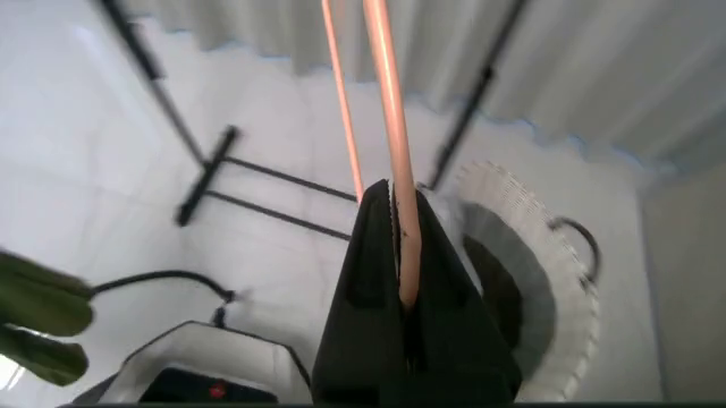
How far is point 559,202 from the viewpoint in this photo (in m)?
1.33

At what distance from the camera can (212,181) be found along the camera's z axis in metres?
1.27

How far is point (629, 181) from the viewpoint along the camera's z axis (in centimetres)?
139.5

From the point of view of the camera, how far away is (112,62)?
4.780 feet

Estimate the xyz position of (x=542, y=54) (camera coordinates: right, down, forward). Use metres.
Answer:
(0.576, -0.471, 1.143)

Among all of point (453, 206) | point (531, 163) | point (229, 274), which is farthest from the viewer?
point (531, 163)

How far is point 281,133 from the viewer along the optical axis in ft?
4.53

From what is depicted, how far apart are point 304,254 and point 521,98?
37.57 inches

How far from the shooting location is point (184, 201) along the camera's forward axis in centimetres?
123.4

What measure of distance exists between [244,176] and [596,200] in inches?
50.72

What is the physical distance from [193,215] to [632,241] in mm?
1525

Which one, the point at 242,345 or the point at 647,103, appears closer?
the point at 242,345

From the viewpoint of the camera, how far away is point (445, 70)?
1275mm

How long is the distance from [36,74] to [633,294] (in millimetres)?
2317

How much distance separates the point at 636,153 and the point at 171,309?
1755 millimetres

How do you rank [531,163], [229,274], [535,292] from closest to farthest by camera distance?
[535,292] → [229,274] → [531,163]

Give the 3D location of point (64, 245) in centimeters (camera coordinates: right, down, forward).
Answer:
(-93.3, 13.0, 114.6)

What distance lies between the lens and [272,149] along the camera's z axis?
134.8 cm

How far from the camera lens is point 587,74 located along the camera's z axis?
114.3 cm

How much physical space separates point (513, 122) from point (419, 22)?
0.59 m

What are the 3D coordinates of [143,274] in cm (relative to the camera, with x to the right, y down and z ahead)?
(-66.7, 21.8, 112.5)

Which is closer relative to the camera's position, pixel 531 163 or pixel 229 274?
pixel 229 274
